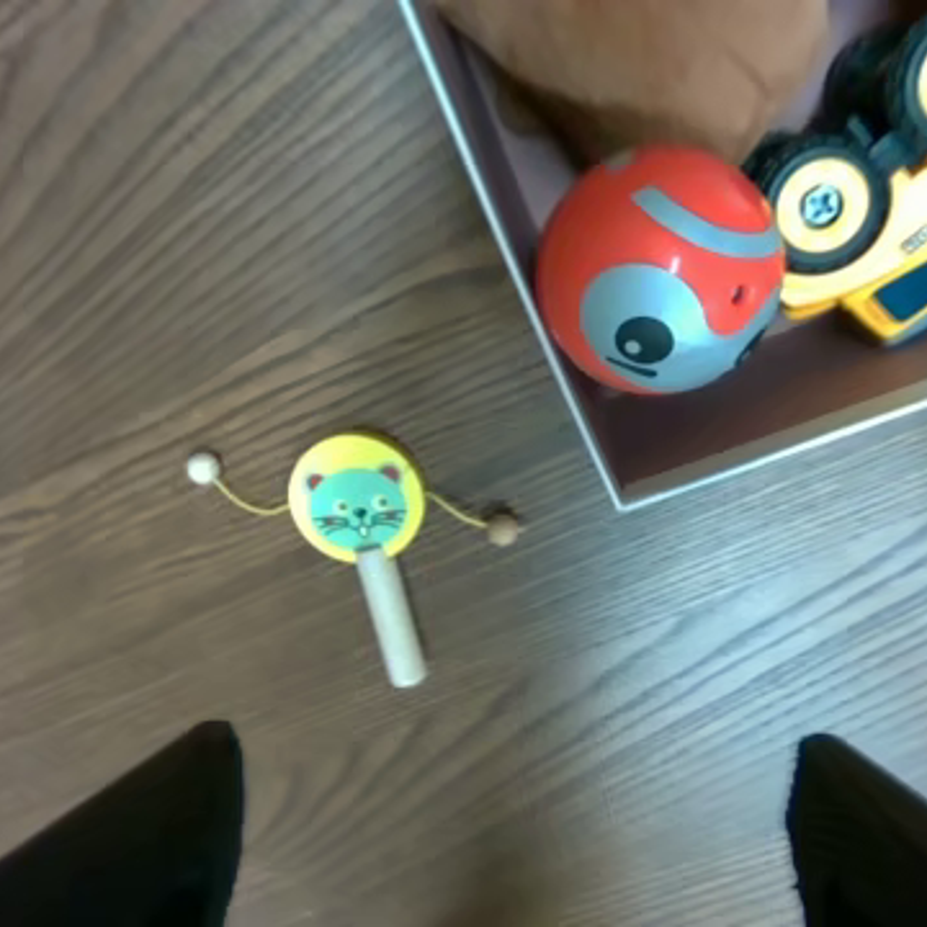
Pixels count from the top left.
Left or right: which way must the jaws travel to line up with the cat rattle? Answer: left
Left or right: which way must the jaws travel to line up with the brown plush? Answer: right
How far is the brown plush in front of your fingers, counting only the gripper's forward direction? Measure in mm. Answer: 137
Would the hand remain short of the cat rattle following a 100 millimetres forward move along its axis? Answer: yes
